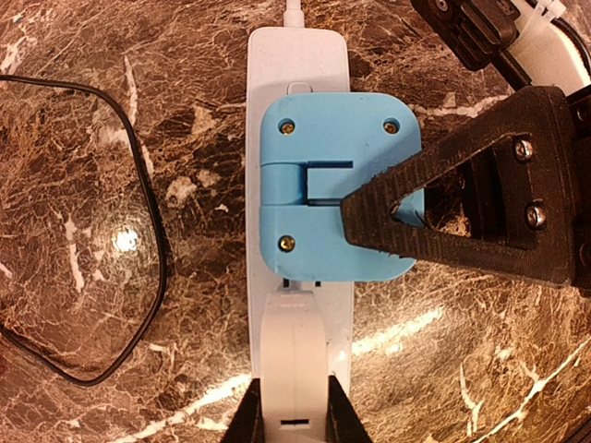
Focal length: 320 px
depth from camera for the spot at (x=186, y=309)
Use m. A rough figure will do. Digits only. 0.15
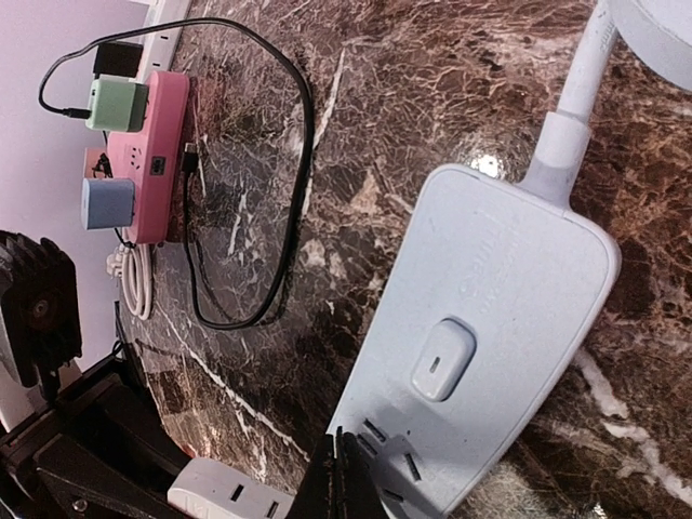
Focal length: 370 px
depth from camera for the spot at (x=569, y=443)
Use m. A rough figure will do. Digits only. 0.07
